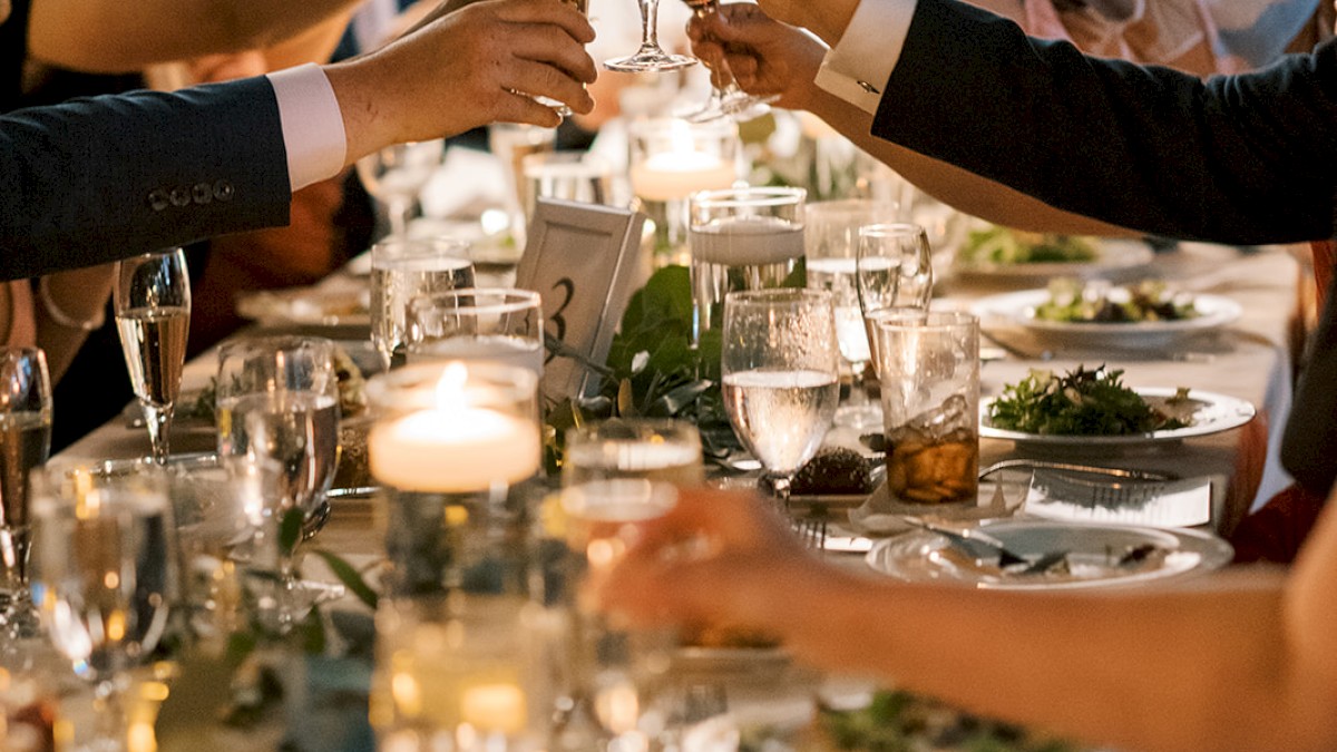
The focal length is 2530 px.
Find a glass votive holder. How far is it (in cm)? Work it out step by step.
Pixel: (455, 472)
Opposite edges: (455, 360), (455, 591)
Size in pixels = 591 - 360 = 231 px
True size ≈ 13.1 cm
Depth = focal length · true size / size in pixels = 2530 · 13.1 / 231 = 143.5 cm
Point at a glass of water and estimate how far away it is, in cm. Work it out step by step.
Pixel: (843, 290)
Opposite edges: (838, 201), (860, 428)
Size in pixels = √((860 - 838)² + (428 - 201)²) = 228 px
True size ≈ 20.8 cm
Depth = focal length · true size / size in pixels = 2530 · 20.8 / 228 = 230.8 cm
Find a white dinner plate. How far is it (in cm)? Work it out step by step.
Pixel: (1050, 539)
Opposite edges: (865, 558), (1231, 553)
Size in pixels = √((1231 - 865)² + (558 - 553)²) = 366 px
True size ≈ 23.7 cm
Depth = focal length · true size / size in pixels = 2530 · 23.7 / 366 = 163.8 cm
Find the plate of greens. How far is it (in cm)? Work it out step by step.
Pixel: (1103, 412)
Opposite edges: (981, 410), (1252, 412)
Size in pixels = √((1252 - 981)² + (412 - 410)²) = 271 px
True size ≈ 22.0 cm
Depth = focal length · true size / size in pixels = 2530 · 22.0 / 271 = 205.4 cm
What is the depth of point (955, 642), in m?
1.28
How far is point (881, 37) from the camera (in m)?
2.02
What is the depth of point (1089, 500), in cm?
181.8
